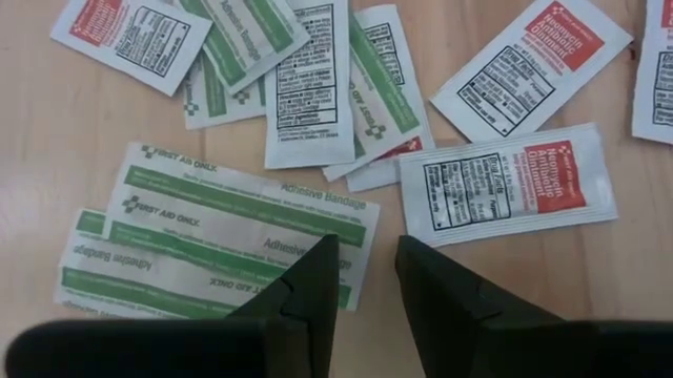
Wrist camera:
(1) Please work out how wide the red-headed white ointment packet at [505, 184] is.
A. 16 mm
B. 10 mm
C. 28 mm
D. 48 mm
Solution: C.
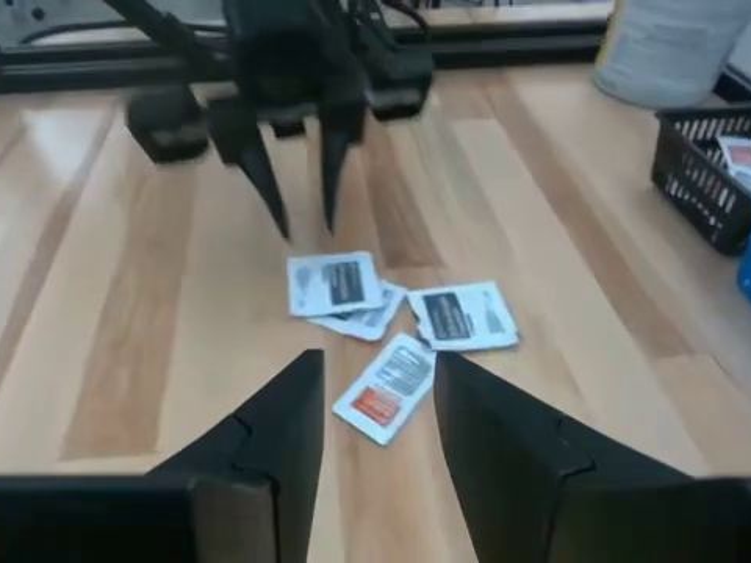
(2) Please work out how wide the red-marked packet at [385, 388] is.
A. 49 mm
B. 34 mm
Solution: B.
